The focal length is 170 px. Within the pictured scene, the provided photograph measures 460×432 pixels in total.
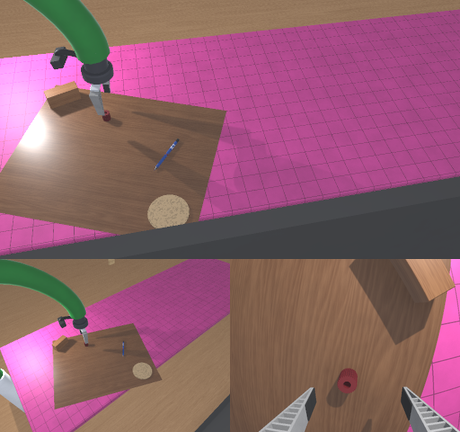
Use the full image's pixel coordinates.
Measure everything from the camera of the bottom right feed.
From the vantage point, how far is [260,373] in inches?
8.10

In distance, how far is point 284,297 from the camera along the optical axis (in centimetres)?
18.0

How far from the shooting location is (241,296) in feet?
0.608

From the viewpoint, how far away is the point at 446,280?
12.1cm

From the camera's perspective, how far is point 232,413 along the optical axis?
0.232m

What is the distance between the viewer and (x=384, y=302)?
171mm

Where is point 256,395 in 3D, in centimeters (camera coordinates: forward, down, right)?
(21.5, 7.1, -12.9)

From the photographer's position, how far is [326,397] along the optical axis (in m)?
0.203

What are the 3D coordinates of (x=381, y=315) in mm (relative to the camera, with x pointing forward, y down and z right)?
(175, -32, 39)

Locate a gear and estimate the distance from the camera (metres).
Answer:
[349,377], 0.168 metres

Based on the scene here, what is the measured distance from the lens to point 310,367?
19.6 centimetres
